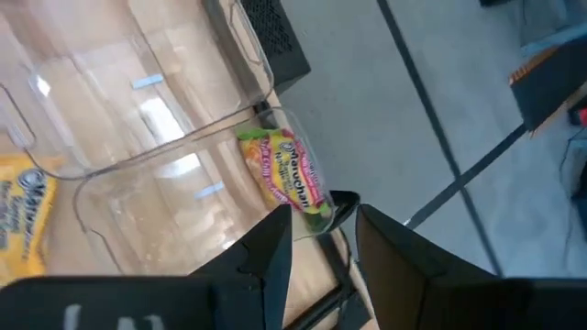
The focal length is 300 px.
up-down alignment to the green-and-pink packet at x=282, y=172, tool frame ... Down 8.6 centimetres
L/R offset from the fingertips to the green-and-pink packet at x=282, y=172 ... Left 2.8 centimetres
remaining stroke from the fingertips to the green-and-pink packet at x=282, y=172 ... 26.3 centimetres
